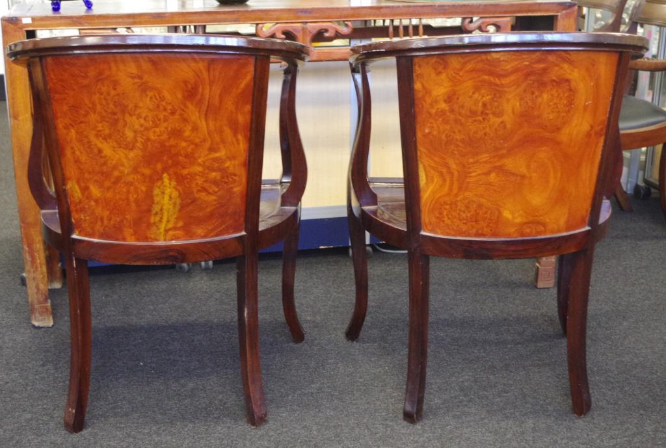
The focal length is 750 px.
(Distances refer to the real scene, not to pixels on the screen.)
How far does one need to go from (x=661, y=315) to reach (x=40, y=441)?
1.60m

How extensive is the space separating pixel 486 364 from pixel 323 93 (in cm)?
103

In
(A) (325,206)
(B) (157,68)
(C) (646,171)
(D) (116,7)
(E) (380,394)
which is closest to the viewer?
(B) (157,68)

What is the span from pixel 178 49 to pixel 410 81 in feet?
1.34

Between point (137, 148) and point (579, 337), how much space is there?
961mm

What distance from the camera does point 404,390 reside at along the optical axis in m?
1.67

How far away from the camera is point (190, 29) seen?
6.55 feet

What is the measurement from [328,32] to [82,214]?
85cm

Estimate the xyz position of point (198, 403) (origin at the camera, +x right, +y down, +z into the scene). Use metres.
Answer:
(-0.29, 0.39, 1.62)

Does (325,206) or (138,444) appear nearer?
(138,444)

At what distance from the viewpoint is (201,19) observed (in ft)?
6.10

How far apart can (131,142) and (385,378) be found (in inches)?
31.5

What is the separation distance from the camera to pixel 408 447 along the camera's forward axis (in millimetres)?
1457

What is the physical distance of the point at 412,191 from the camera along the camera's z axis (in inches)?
55.9

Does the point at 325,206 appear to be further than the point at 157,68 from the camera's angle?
Yes

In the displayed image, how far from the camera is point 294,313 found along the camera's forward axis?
1.90 m

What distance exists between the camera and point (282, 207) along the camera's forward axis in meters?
1.67

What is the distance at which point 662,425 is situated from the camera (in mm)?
1520

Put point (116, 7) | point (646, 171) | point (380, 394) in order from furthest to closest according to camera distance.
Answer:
1. point (646, 171)
2. point (116, 7)
3. point (380, 394)

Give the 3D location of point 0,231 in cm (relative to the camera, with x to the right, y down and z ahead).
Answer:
(-126, 3, 285)

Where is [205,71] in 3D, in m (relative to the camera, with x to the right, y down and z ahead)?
(-0.22, -0.26, 1.30)

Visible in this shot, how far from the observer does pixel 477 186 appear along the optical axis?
139 centimetres

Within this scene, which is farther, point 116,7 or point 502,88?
point 116,7
